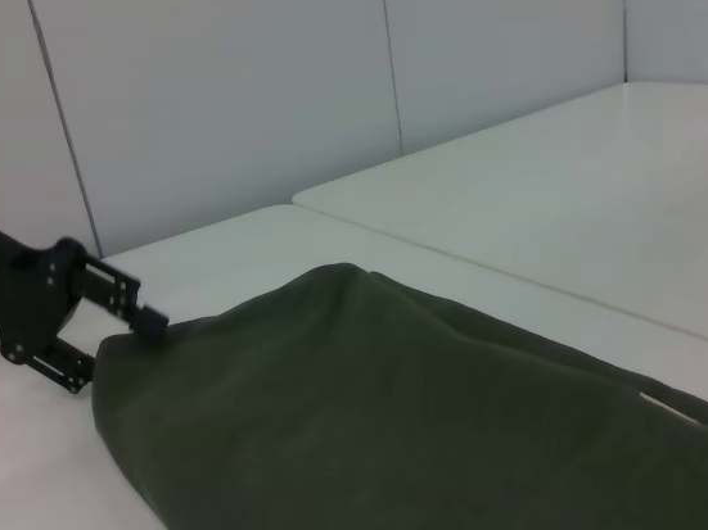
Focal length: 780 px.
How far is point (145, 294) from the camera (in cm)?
64.9
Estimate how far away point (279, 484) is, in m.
0.38
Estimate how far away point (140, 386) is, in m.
0.47
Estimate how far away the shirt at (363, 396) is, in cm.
43.5
